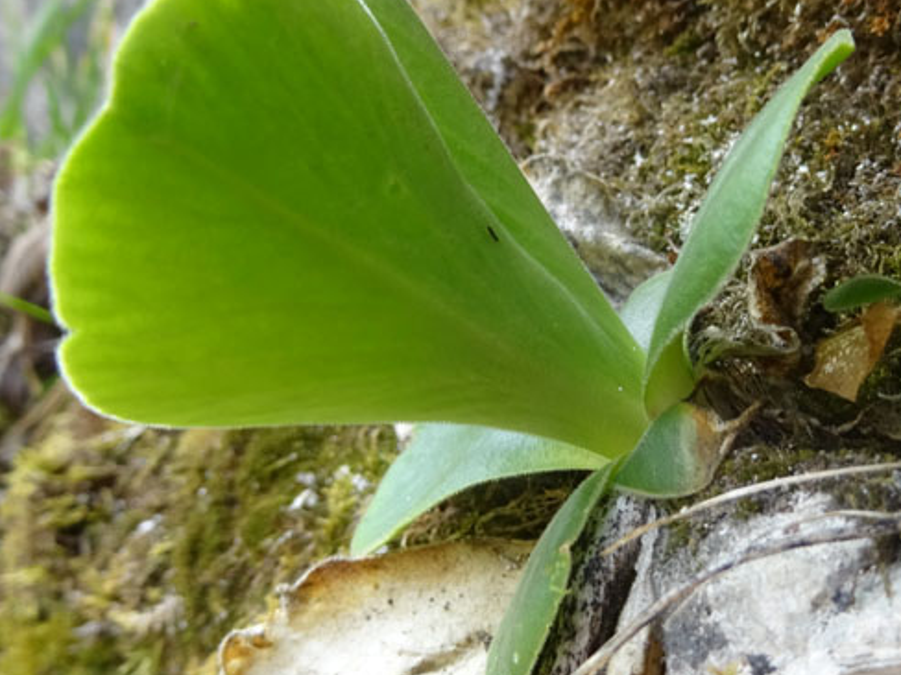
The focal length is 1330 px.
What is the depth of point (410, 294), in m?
0.119
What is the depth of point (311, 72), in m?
0.111
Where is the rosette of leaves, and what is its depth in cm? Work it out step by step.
Position in the image: (373, 257)
Opposite edges: (108, 107), (717, 456)
Apparent span = √((717 - 108)² + (456 - 107)²) = 702 px
Real span ≈ 6.1 cm
Distance from the camera = focal length × real span / apparent span = 1330 × 6.1 / 702 = 11.6 cm
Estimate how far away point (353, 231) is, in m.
0.114
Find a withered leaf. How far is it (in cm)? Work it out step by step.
Position in the image: (853, 351)
Opposite edges: (820, 388), (896, 305)
Apparent span = √((896 - 820)² + (388 - 305)²) = 113 px
Real span ≈ 1.1 cm
Distance from the camera = focal length × real span / apparent span = 1330 × 1.1 / 113 = 12.9 cm
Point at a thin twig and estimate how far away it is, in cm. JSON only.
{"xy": [800, 543], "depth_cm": 11.8}
